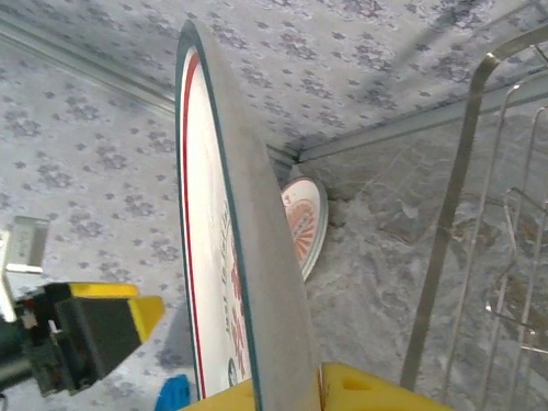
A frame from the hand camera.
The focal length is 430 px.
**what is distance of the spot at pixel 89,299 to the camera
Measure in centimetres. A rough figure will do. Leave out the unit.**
31

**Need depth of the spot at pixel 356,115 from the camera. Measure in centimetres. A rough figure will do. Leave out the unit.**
61

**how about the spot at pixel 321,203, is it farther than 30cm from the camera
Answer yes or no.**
Yes.

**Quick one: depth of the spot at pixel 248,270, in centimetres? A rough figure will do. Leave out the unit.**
6

